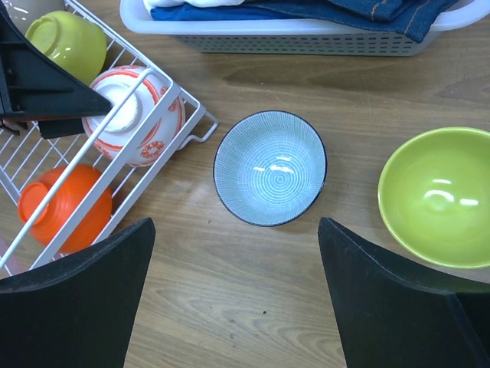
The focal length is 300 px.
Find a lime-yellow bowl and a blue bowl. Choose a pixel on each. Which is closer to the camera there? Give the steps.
Lime-yellow bowl: at (434, 180), depth ≈ 26.8 cm
Blue bowl: at (271, 157), depth ≈ 32.4 cm
Depths: 26.8 < 32.4
Closer: lime-yellow bowl
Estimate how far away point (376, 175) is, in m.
0.308
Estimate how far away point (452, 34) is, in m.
0.306
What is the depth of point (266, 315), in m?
0.321
